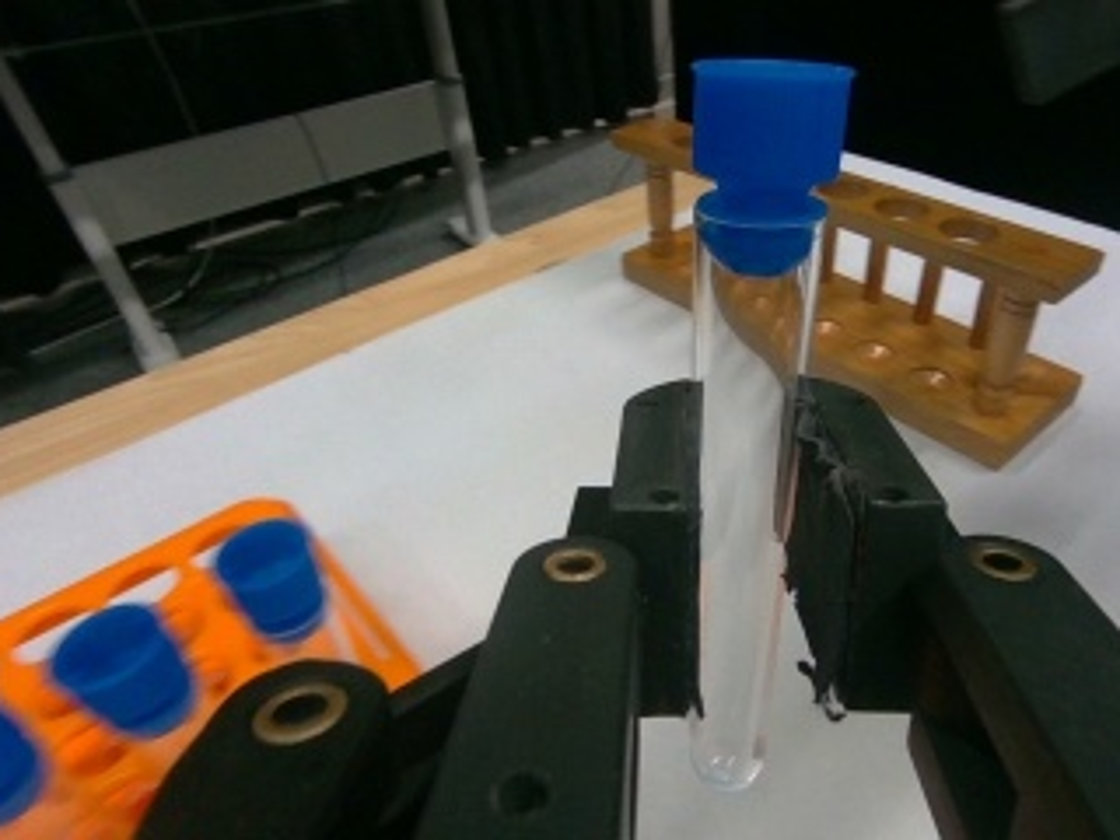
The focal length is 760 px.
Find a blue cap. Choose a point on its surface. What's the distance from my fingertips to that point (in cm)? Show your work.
Where the fingertips would meet: at (742, 465), depth ≈ 11.2 cm
Blue cap: at (124, 673), depth ≈ 11.5 cm
Forward = object depth − fingertip depth = 11.5 − 11.2 = 0.3 cm
Right of the fingertips ≈ -9.4 cm
Down from the fingertips ≈ 3.2 cm
Straight-line distance = √(forward² + right² + down²) = √(0.3² + (-9.4)² + 3.2²) = 9.9 cm
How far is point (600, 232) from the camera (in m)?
0.541
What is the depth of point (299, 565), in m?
0.131
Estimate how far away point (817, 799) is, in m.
0.209
